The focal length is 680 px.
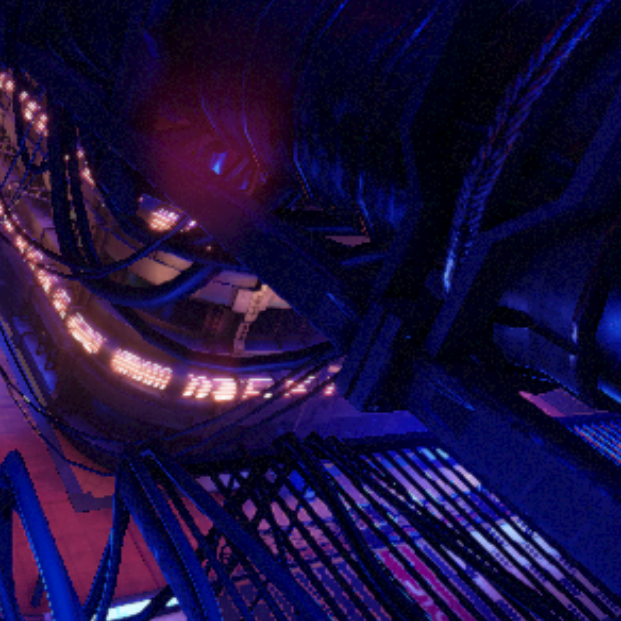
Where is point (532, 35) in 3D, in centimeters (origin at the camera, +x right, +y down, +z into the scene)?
(68, -87, 228)

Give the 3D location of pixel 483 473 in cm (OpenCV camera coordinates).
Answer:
(48, 46, 203)

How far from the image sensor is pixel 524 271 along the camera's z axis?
2246 millimetres

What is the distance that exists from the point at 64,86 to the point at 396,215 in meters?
2.97

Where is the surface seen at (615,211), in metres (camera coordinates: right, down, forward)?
(0.81, -0.27, 1.99)

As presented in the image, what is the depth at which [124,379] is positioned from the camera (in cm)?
2149

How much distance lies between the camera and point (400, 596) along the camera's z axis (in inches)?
143

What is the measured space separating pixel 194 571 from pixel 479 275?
2.05 m

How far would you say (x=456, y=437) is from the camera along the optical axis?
2.11m

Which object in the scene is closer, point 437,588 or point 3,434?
point 3,434

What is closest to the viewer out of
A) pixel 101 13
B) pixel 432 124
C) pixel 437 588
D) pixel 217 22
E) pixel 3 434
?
pixel 432 124

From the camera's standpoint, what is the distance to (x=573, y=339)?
7.30ft

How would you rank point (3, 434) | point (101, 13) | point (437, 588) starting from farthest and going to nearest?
point (437, 588) > point (3, 434) > point (101, 13)

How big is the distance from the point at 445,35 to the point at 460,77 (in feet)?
0.54

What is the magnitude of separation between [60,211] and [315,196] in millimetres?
5039

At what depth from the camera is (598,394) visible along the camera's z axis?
2469 millimetres

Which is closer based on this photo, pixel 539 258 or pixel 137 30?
pixel 539 258

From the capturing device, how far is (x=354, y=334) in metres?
2.43

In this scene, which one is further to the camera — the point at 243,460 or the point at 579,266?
the point at 243,460

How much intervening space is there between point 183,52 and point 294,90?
1141 mm

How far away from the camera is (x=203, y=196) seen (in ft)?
10.5

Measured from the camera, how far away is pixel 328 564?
3.81 metres

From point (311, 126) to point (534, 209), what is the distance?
140cm
